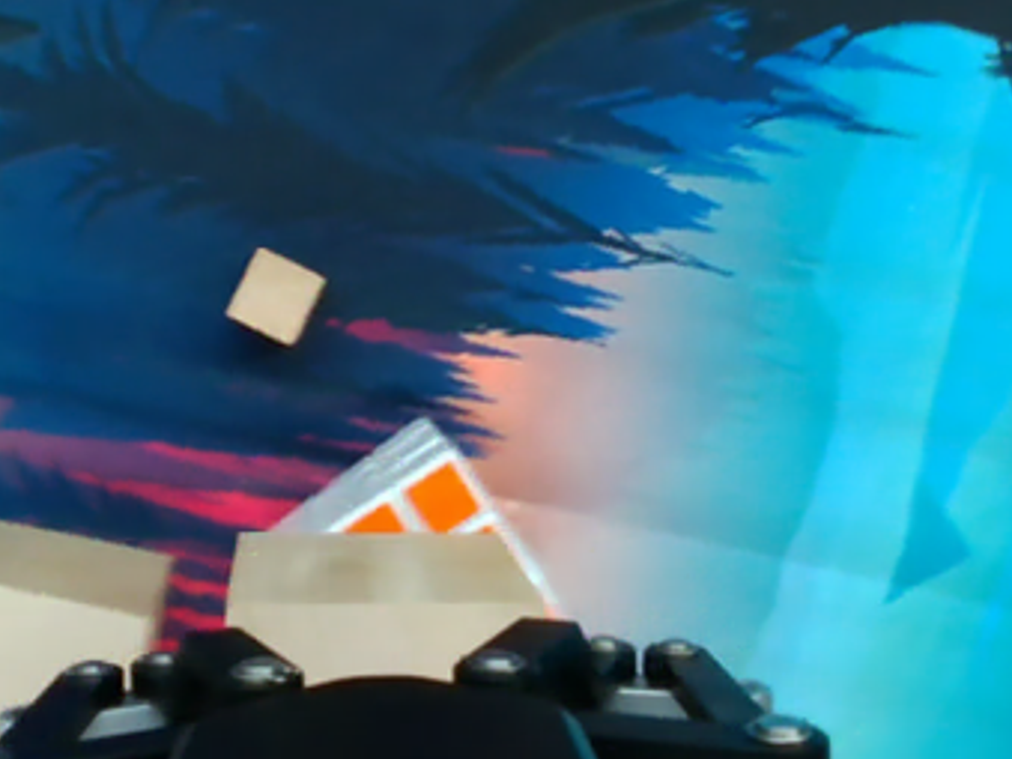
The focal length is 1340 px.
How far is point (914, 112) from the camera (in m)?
0.391
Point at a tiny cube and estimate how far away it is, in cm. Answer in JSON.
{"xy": [279, 291], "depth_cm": 36.2}
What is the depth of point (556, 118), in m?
0.384
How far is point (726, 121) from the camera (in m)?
0.387
